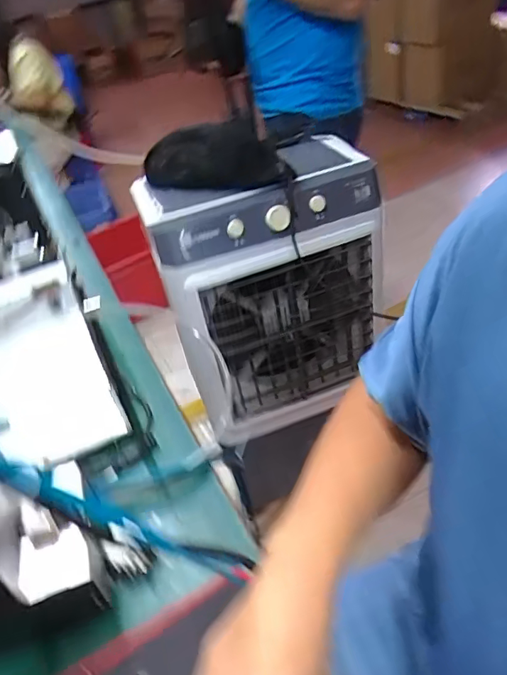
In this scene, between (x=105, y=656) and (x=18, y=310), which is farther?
(x=18, y=310)

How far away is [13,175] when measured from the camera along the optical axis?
76.9 centimetres

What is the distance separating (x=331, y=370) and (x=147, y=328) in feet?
2.96

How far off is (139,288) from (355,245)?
127.7cm

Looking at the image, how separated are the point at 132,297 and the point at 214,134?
3.933 ft

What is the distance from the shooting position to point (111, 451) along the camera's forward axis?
613 millimetres

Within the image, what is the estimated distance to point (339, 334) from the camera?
1.00m

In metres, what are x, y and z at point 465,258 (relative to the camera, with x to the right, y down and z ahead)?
(0.129, -0.049, 0.301)

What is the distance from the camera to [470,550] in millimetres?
295

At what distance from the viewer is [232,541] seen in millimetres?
529

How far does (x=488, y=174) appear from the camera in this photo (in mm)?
2296

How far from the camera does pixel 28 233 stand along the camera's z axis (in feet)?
2.32

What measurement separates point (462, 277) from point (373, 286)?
2.070 feet

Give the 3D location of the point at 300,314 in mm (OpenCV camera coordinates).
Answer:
(90, -44, 956)

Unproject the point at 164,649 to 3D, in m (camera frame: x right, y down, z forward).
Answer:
(-0.078, 0.275, 0.437)

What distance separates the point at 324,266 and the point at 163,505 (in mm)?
529

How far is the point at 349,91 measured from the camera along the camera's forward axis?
1.29 metres

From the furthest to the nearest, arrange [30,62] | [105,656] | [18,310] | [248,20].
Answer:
[30,62]
[248,20]
[18,310]
[105,656]

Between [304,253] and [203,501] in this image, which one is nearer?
[203,501]

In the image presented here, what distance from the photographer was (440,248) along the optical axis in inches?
13.60

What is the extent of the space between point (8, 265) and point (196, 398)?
1.06m

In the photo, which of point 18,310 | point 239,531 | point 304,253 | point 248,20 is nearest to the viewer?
point 239,531
